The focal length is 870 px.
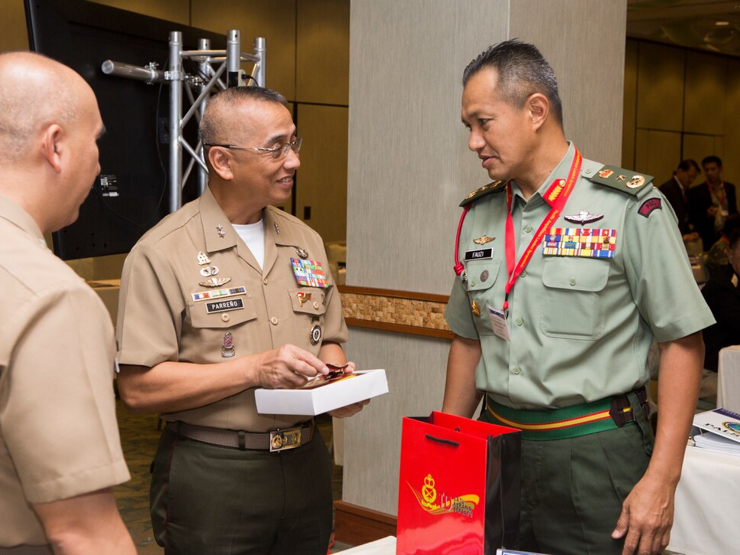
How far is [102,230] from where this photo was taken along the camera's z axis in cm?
281

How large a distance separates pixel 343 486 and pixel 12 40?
14.4 ft

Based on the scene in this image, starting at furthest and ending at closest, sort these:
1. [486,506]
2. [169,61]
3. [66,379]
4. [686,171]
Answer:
[686,171] > [169,61] > [486,506] > [66,379]

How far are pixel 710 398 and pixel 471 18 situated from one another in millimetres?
2461

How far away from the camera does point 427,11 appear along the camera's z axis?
3.48 meters

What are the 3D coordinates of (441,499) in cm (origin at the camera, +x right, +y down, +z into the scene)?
(13, 42, 163)

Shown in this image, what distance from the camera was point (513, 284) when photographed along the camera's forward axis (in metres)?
1.93

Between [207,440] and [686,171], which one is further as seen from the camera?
[686,171]

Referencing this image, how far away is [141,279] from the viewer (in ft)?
6.30

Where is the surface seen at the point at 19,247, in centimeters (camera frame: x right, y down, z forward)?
(-45, -4, 111)

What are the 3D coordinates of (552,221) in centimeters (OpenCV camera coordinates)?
(40, -12, 192)

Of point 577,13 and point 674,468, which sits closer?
point 674,468

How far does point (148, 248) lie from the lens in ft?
6.34

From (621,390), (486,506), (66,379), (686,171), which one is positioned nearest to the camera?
(66,379)

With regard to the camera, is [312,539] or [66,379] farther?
[312,539]

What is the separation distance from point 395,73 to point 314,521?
211 cm

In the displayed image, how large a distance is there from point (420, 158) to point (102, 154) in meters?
1.31

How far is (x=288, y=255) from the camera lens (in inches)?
84.3

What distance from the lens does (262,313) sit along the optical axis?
79.8 inches

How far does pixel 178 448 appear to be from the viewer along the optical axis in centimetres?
199

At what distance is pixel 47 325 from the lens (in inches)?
41.9

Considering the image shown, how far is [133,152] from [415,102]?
1.19 m

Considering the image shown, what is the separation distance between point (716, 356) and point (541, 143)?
3.09 m
